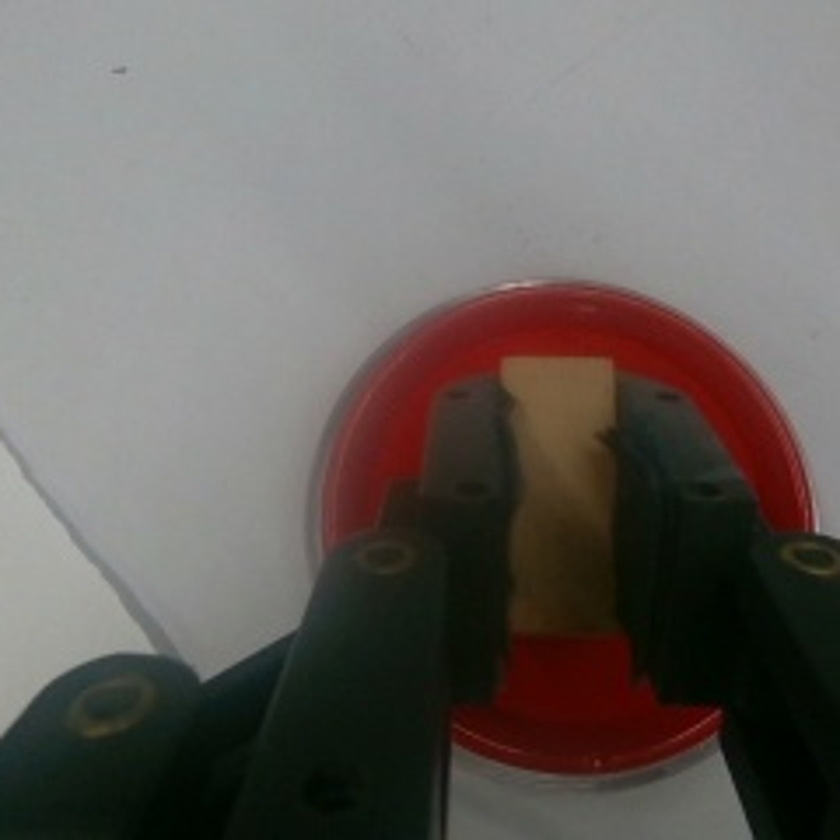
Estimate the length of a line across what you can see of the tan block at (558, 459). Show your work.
Actual span ~ 3.5 cm
Endpoints: (557, 358), (561, 634)
Apparent span = sqrt((561 - 557)**2 + (634 - 358)**2) = 276 px
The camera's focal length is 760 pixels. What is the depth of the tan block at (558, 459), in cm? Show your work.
Distance from the camera = focal length * actual span / apparent span = 760 * 3.5 / 276 = 9.6 cm
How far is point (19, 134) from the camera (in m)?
0.15
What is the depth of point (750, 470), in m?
0.12
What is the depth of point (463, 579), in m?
0.08
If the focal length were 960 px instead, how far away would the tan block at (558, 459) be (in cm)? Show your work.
Distance from the camera = focal length * actual span / apparent span = 960 * 3.5 / 276 = 12.2 cm
